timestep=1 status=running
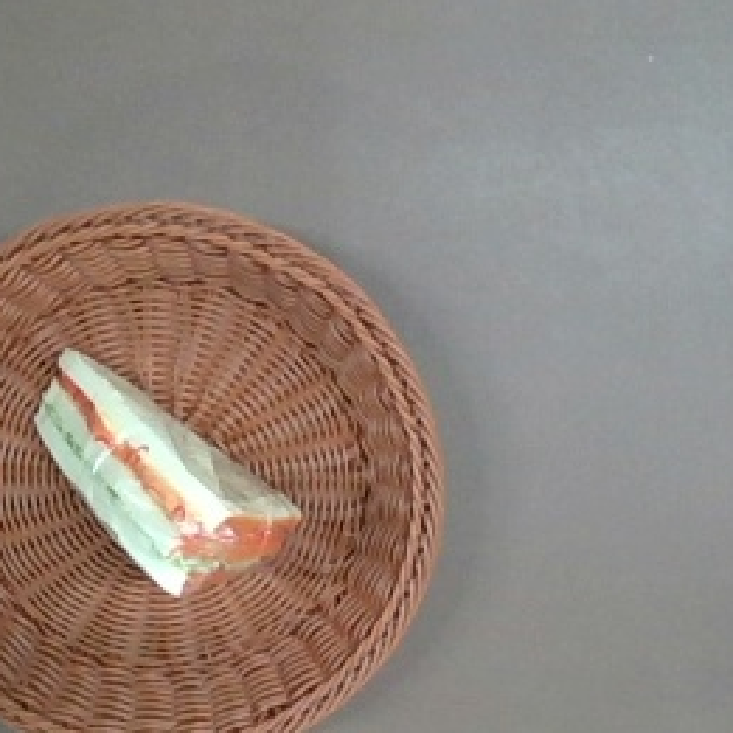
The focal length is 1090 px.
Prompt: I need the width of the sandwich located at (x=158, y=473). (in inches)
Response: roughly 2.7 in

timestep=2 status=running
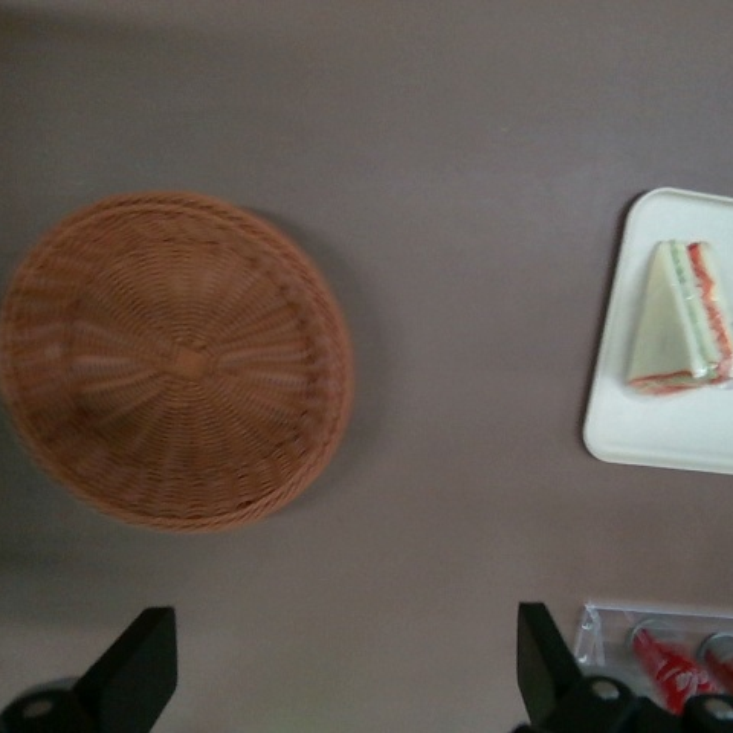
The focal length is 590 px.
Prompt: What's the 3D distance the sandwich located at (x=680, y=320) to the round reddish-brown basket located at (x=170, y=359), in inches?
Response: roughly 18.4 in

